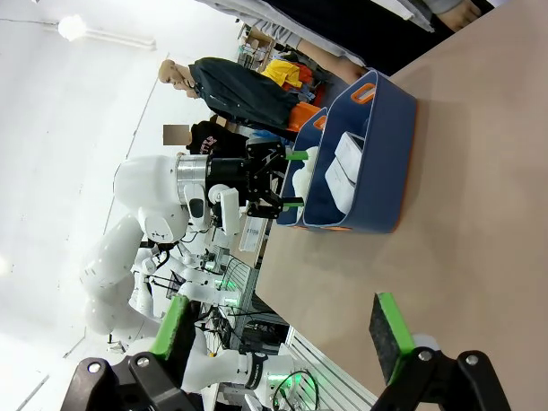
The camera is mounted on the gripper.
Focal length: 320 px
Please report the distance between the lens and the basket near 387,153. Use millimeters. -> 486 mm
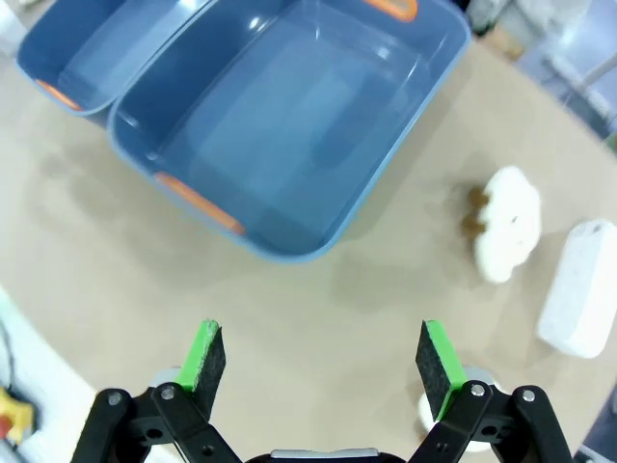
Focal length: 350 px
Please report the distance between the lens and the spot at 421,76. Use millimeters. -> 332 mm
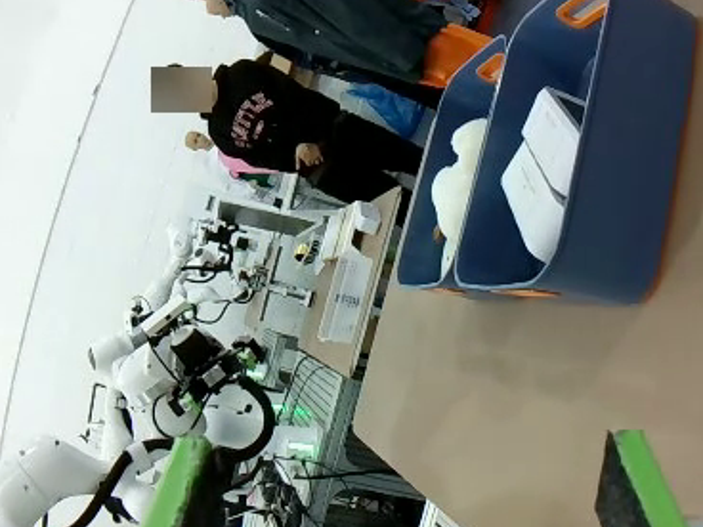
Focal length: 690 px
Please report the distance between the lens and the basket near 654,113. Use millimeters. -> 478 mm
